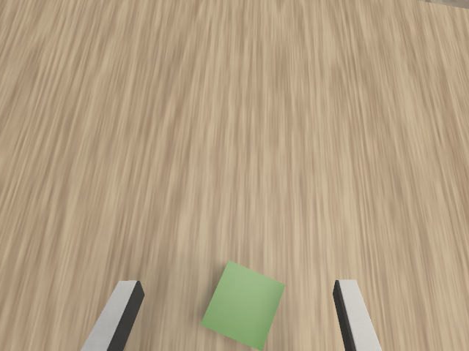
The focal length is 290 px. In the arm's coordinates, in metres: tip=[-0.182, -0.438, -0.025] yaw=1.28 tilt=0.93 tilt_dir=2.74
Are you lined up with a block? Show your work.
Block: pixel (243, 306)
Where the gripper would land if it went straight down: (232, 285)
Gap right in the picture ≈ 0.006 m
Gap up in the picture ≈ -0.011 m
Picture right, in the arm's axes = (cos(yaw), sin(yaw)) = (cos(1.28), sin(1.28)) = (0.287, 0.958)
Picture up, in the arm's axes = (-sin(yaw), cos(yaw)) = (-0.958, 0.287)
Move = gap right * picture right + gap up * picture up = 0.006 * (0.287, 0.958) + (-0.011) * (-0.958, 0.287) = (0.012, 0.003) m
Goal = tip + move = (-0.182, -0.438) + (0.012, 0.003) = (-0.170, -0.435) m
Length of the move = sqrt(0.012^2 + 0.003^2) = 0.012 m
Lined up (within 0.02 m)? 0.012 < 0.02, so yes
